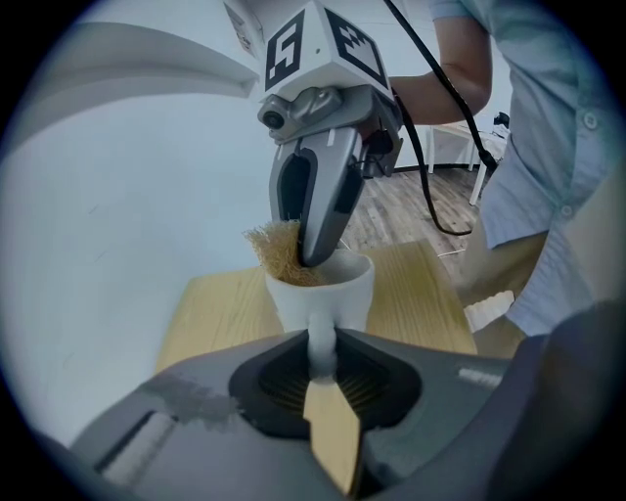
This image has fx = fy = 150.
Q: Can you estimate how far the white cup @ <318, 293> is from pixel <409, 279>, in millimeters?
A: Around 167mm, point to point.
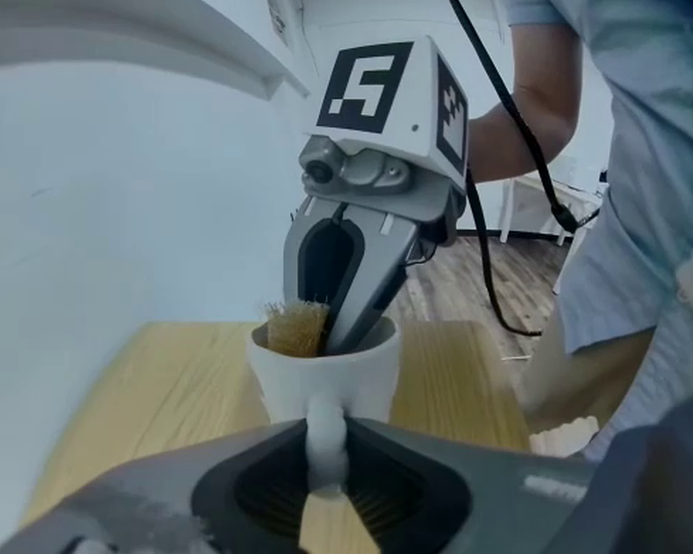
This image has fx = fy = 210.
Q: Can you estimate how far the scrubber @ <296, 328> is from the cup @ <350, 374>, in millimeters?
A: Around 42mm, point to point.
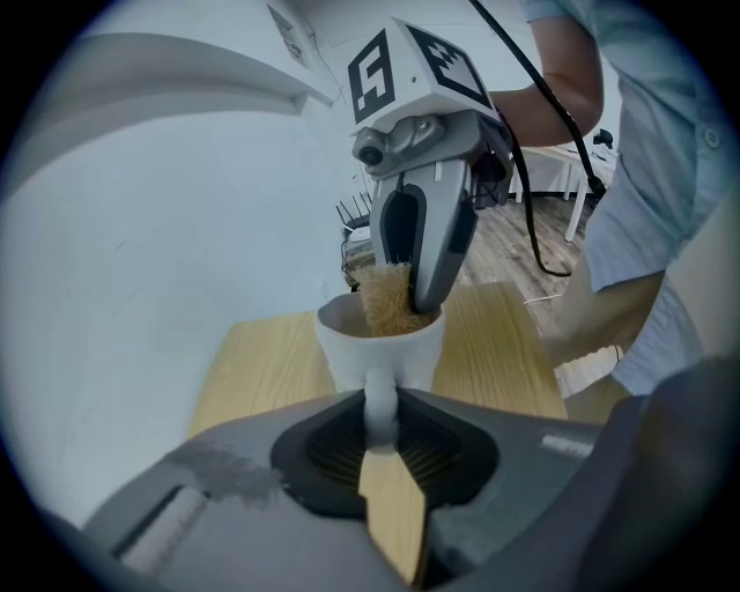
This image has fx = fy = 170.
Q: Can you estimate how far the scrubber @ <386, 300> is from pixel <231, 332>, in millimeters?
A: Around 460mm, point to point.
